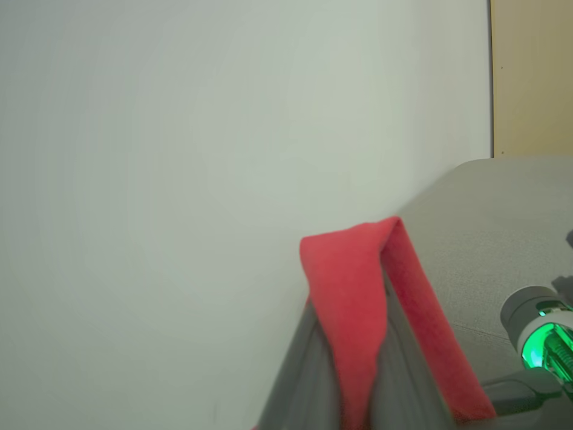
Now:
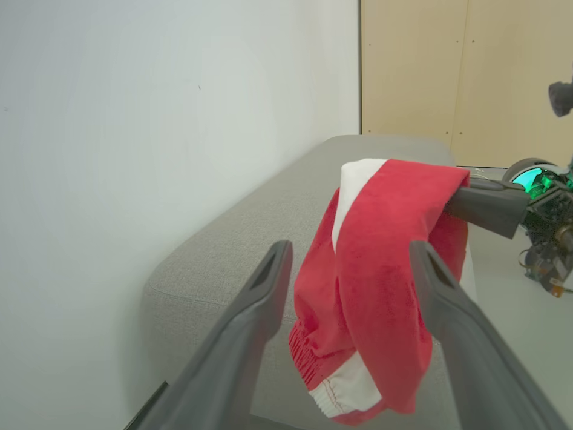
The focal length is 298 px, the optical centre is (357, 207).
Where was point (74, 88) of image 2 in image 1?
[292, 150]
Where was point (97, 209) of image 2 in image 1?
[301, 233]
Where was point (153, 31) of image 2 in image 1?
[336, 102]
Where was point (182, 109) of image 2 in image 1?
[352, 157]
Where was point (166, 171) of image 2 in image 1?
[341, 204]
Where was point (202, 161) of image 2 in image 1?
[364, 196]
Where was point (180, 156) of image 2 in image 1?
[350, 192]
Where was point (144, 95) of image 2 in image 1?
[330, 149]
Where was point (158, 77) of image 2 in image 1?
[338, 135]
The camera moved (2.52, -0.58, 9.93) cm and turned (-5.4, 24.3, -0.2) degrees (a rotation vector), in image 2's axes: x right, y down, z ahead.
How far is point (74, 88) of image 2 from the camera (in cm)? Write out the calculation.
In image 1: (292, 150)
Lens distortion: too large to triangulate
Depth ≈ 40.4 cm
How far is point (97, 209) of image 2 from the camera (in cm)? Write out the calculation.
In image 1: (301, 233)
Lens distortion: too large to triangulate
Depth ≈ 45.7 cm
